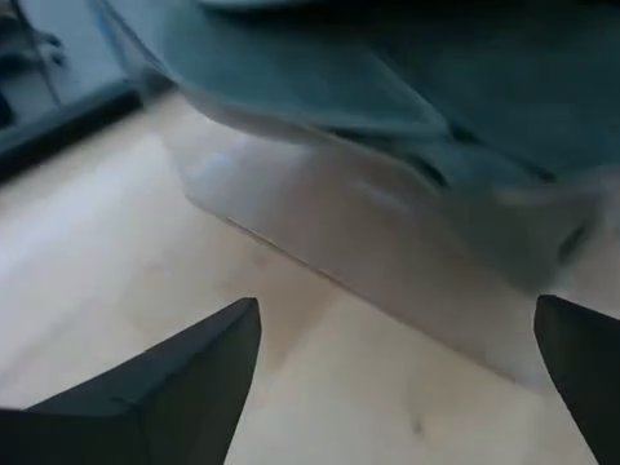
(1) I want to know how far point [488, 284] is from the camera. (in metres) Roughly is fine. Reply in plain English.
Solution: It's about 0.18 m away.
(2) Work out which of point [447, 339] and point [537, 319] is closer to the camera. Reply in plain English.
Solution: Should be point [537, 319].
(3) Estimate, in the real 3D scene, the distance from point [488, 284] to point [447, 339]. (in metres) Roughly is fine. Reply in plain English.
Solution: About 0.04 m apart.
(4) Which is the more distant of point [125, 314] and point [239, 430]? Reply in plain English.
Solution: point [125, 314]
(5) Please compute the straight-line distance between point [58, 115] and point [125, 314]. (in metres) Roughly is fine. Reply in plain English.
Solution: Close to 0.17 m.
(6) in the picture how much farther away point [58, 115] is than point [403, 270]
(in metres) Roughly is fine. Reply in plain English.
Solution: By about 0.09 m.
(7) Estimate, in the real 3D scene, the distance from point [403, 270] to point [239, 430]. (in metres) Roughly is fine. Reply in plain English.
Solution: Looks like 0.10 m.
